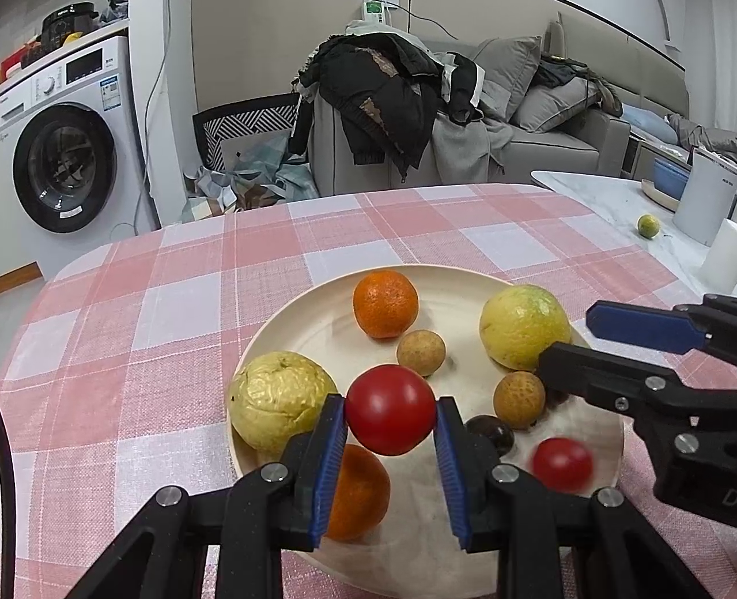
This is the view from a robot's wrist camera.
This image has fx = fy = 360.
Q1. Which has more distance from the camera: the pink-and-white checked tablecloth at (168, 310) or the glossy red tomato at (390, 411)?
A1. The pink-and-white checked tablecloth is more distant.

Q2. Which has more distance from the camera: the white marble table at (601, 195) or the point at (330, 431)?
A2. The white marble table at (601, 195) is more distant.

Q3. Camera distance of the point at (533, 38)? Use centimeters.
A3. 114.7 cm from the camera.

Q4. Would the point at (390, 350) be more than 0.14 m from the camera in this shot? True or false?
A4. True.

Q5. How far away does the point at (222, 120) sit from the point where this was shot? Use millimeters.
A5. The point at (222, 120) sits about 1527 mm away.

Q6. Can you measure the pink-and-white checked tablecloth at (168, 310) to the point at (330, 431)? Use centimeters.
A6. Around 23.5 cm, point to point.

